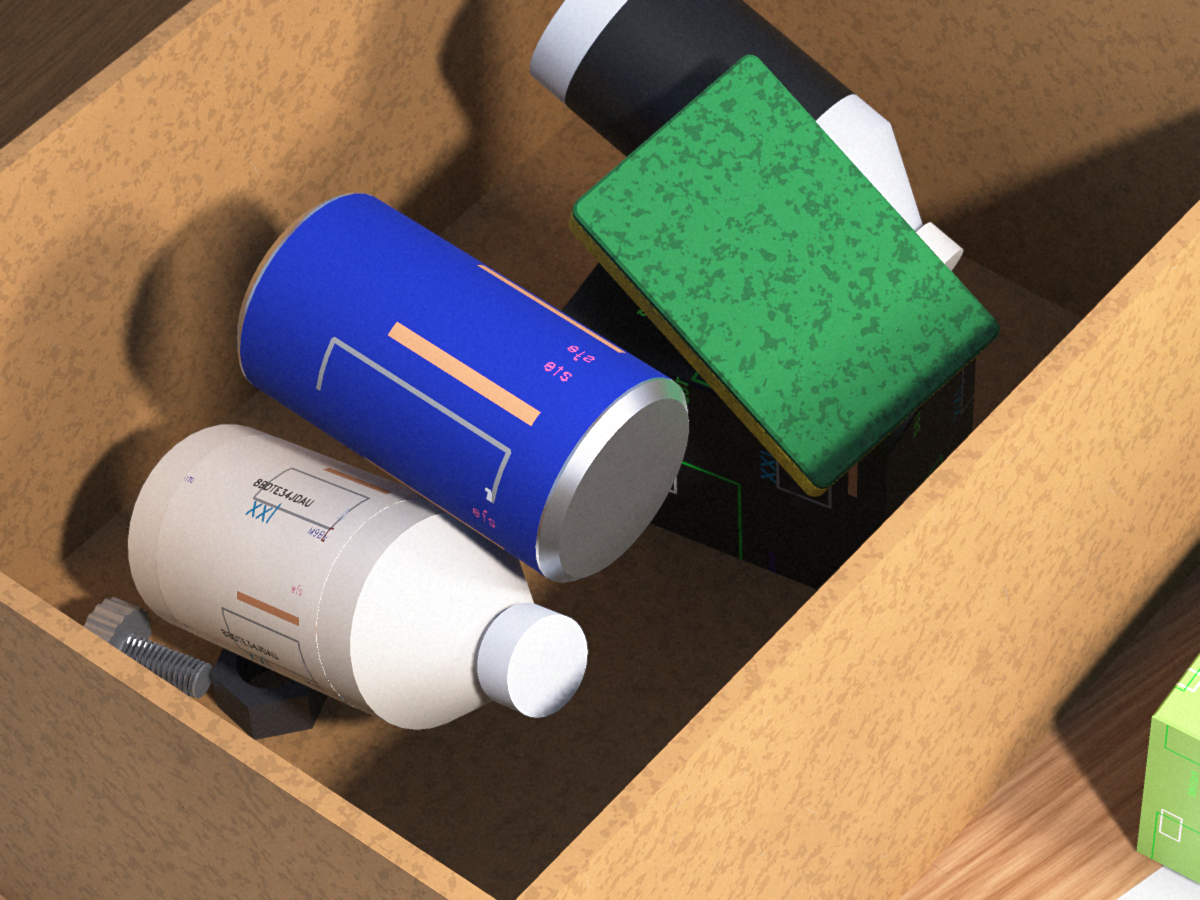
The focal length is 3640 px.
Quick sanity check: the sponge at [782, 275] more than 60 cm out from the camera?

yes

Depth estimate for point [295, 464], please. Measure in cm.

109.0 cm

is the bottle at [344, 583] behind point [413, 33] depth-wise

no

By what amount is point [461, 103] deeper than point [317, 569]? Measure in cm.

20.2 cm

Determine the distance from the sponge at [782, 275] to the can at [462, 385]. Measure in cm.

11.5 cm

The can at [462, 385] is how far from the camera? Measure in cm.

101.3 cm

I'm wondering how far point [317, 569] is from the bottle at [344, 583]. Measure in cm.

1.3 cm

